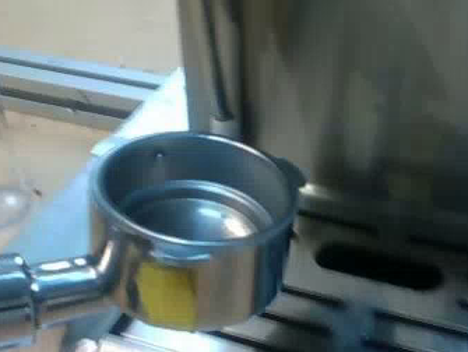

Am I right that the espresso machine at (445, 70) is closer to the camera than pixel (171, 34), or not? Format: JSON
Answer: {"result": true}
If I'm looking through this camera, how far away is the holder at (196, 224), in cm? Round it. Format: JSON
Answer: {"result_cm": 26}
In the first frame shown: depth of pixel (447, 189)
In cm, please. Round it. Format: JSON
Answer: {"result_cm": 37}
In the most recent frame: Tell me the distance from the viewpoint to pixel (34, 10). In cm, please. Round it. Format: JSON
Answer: {"result_cm": 72}
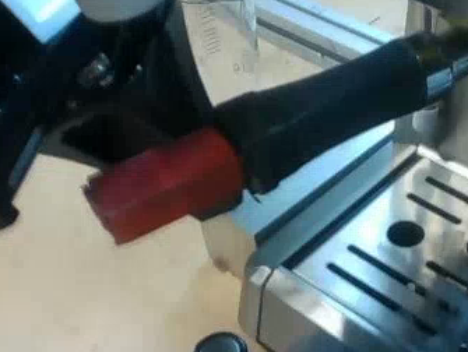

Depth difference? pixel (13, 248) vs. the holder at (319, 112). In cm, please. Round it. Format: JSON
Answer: {"result_cm": 21}
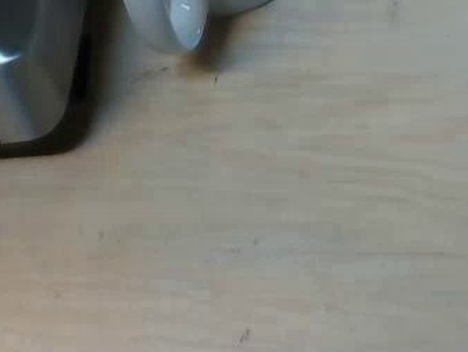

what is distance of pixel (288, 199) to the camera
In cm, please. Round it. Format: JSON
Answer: {"result_cm": 32}
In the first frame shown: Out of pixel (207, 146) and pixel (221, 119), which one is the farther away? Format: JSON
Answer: {"result": "pixel (221, 119)"}
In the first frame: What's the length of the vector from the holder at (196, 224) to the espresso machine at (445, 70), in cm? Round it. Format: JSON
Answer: {"result_cm": 14}
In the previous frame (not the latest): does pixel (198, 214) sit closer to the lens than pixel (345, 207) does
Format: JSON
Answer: {"result": true}
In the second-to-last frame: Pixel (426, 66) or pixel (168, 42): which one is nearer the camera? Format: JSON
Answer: {"result": "pixel (168, 42)"}
